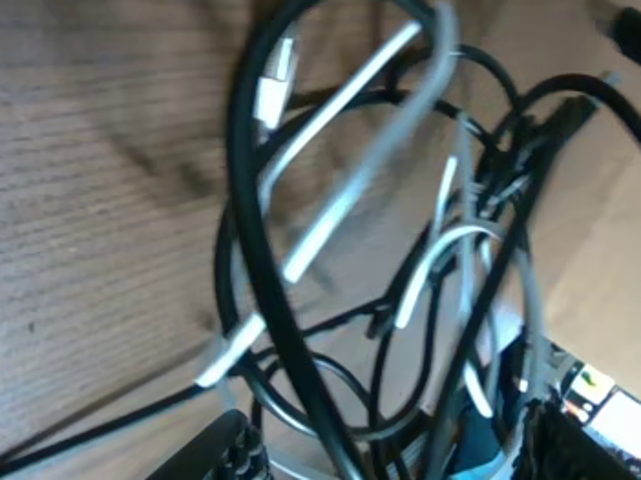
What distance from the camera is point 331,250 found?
0.24 metres

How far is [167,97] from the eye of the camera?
0.14 m

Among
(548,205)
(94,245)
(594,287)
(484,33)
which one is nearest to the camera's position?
(94,245)

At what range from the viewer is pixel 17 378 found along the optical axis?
0.504 feet

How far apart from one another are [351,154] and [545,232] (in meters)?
0.38

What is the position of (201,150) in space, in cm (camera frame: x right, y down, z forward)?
(-2.9, -2.3, 15.4)

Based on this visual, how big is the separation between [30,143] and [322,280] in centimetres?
14.2

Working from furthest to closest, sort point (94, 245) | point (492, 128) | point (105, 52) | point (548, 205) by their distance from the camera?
1. point (548, 205)
2. point (492, 128)
3. point (94, 245)
4. point (105, 52)

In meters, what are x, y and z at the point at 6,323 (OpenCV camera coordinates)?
(-0.069, 0.019, 0.141)

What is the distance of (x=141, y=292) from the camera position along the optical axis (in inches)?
6.64

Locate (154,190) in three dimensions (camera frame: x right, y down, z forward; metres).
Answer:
(-0.040, -0.012, 0.150)

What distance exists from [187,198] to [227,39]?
43 millimetres

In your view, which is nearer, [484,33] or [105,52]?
[105,52]

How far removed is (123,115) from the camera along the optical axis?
0.13 m

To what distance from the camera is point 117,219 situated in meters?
0.15

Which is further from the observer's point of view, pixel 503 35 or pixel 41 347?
pixel 503 35

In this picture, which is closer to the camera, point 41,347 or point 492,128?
point 41,347

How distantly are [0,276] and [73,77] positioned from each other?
0.05 m

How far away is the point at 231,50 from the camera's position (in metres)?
0.14

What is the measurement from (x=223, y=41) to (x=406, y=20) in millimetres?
71

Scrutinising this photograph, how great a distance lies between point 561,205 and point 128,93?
1.547ft

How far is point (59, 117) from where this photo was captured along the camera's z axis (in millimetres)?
121

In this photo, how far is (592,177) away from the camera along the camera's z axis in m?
0.56
